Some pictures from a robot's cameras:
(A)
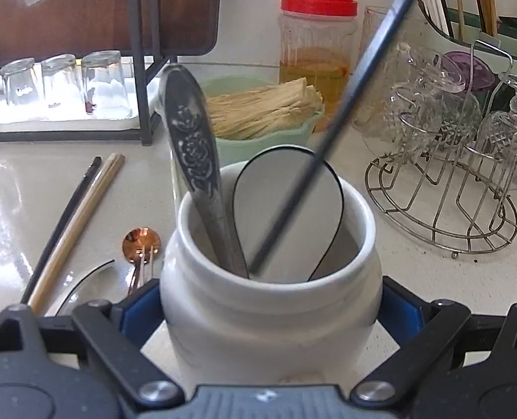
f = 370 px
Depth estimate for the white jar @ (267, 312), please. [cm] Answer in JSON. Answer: {"estimate_cm": 8.1}
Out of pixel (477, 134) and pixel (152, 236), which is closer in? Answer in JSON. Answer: {"estimate": "pixel (152, 236)"}
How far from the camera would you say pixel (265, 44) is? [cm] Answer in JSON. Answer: {"estimate_cm": 49.3}
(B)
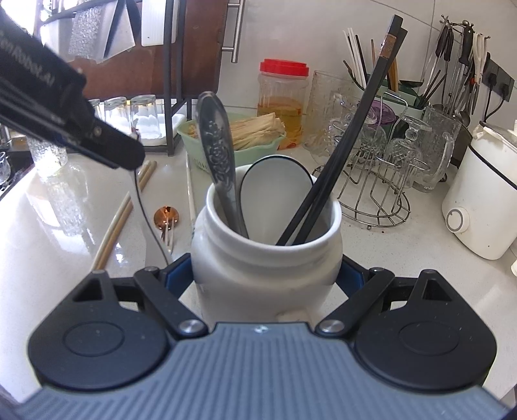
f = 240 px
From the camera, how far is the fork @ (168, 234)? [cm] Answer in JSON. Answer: {"estimate_cm": 25.5}
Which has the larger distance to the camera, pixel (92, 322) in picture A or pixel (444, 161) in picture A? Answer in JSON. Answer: {"estimate": "pixel (444, 161) in picture A"}
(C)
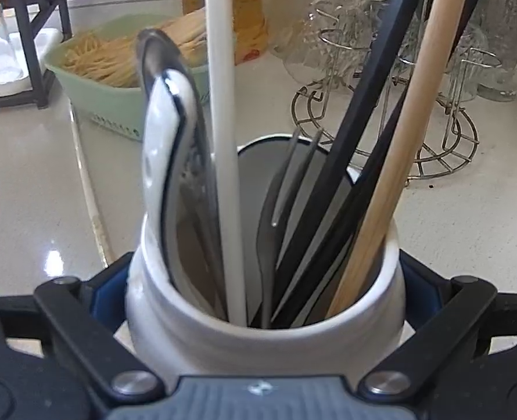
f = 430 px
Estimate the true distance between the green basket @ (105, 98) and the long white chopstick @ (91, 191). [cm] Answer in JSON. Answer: {"estimate_cm": 7.0}
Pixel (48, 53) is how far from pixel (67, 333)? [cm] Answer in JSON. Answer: {"estimate_cm": 33.0}
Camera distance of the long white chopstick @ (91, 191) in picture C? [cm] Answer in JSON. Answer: {"estimate_cm": 30.0}
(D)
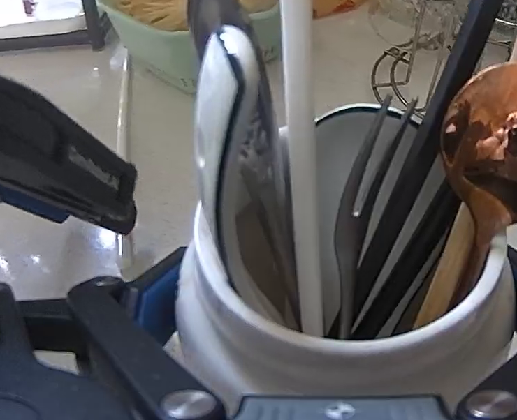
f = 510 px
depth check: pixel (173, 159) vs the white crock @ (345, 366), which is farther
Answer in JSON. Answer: {"estimate": "pixel (173, 159)"}
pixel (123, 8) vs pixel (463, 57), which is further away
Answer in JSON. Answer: {"estimate": "pixel (123, 8)"}
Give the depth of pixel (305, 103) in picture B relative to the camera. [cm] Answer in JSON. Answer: {"estimate_cm": 45.2}
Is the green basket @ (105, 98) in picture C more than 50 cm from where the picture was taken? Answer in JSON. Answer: {"estimate": false}
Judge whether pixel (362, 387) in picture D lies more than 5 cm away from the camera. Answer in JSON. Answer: {"estimate": true}
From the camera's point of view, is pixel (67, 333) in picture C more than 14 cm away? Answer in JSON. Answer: {"estimate": false}
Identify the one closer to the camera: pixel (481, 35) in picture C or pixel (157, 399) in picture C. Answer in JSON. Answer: {"estimate": "pixel (157, 399) in picture C"}
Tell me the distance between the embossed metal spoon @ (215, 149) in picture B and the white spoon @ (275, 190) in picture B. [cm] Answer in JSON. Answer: {"estimate_cm": 4.1}
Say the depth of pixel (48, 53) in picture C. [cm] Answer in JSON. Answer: {"estimate_cm": 32.3}
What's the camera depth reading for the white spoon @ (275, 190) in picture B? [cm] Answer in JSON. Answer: {"estimate_cm": 12.2}
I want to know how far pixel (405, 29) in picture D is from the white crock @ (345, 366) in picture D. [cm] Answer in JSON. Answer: {"estimate_cm": 40.8}
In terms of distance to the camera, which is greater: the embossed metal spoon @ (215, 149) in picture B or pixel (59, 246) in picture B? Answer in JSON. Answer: {"estimate": "pixel (59, 246) in picture B"}
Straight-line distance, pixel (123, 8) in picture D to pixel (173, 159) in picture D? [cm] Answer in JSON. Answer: {"estimate_cm": 14.5}
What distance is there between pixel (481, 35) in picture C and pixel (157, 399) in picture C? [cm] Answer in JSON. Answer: {"estimate_cm": 38.8}
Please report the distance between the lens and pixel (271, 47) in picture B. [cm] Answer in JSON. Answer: {"estimate_cm": 43.2}
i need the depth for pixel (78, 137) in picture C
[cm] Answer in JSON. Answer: {"estimate_cm": 34.7}
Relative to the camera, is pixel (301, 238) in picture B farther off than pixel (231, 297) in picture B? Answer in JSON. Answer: {"estimate": true}
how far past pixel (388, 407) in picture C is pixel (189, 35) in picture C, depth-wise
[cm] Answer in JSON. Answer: {"estimate_cm": 24.6}
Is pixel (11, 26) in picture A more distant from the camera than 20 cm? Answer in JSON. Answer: {"estimate": true}
